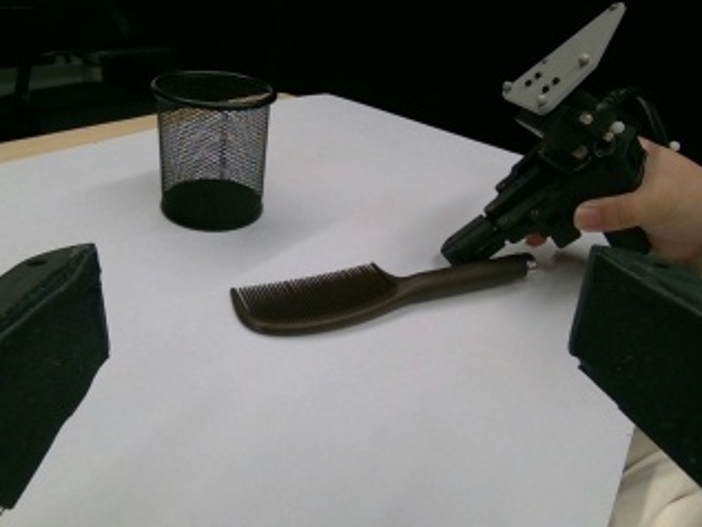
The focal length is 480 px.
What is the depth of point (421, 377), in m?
0.268
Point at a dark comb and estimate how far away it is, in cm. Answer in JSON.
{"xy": [322, 302], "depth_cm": 30.4}
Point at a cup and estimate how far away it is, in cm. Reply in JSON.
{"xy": [215, 91], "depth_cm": 37.5}
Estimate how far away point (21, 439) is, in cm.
6.8
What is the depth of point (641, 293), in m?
0.077
